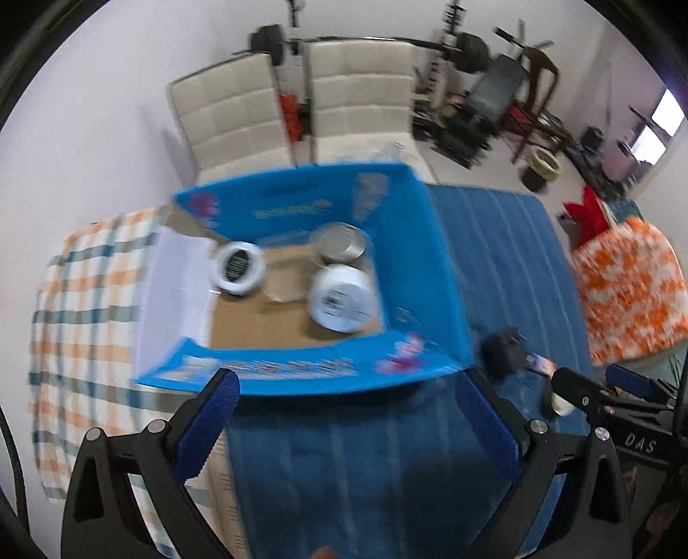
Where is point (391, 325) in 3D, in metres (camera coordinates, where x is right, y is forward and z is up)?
(0.056, 0.314, -0.040)

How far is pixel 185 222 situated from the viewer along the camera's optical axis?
309 mm

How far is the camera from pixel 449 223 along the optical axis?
0.392 metres

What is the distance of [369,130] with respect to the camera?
0.907 metres

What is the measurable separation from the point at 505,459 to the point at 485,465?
29.8 cm

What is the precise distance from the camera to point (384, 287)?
335 millimetres

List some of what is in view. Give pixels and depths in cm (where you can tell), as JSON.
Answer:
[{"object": "metal strainer cup", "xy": [340, 243], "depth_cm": 30.6}, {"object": "white cream jar", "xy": [342, 303], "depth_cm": 28.4}, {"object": "white-rimmed black jar", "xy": [238, 268], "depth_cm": 33.0}, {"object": "blue cardboard box", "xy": [430, 267], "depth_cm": 26.1}, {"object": "clear plastic box", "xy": [284, 280]}, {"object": "checked cloth", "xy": [82, 301]}]

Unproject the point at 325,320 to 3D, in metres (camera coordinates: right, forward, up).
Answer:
(-0.023, 0.294, -0.032)

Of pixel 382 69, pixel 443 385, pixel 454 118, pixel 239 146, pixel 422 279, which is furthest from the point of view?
pixel 454 118

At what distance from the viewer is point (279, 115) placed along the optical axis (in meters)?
0.782

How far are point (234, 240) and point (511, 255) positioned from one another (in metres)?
0.438

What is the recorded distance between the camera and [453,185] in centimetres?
42.4

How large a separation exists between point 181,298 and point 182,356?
0.255 feet

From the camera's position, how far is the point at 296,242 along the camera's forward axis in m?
0.371

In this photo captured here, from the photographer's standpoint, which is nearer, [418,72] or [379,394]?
[379,394]

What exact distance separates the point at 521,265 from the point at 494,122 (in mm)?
1390

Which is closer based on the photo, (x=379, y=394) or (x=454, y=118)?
(x=379, y=394)

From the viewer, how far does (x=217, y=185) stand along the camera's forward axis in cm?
29.0
